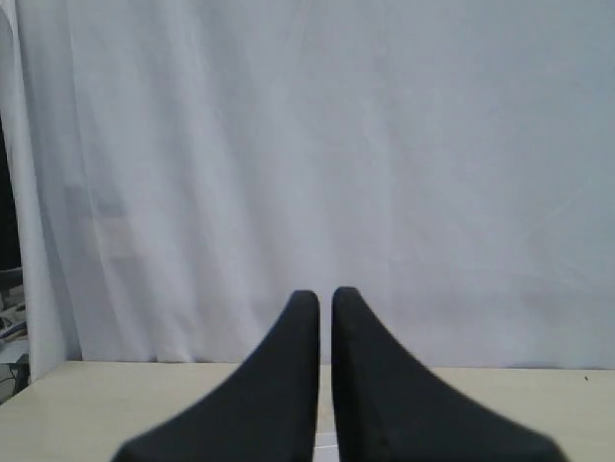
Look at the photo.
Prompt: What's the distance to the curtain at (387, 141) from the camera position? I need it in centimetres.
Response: Maybe 69.3 centimetres.

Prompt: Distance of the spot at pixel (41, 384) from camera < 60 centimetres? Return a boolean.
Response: False

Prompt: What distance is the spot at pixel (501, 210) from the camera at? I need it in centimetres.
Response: About 67.8 centimetres.

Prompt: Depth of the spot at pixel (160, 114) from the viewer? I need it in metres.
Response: It's about 0.776 metres away.

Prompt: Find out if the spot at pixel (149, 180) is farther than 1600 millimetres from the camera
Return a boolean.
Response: False

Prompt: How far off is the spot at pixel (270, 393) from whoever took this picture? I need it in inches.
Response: Around 2.8 inches.

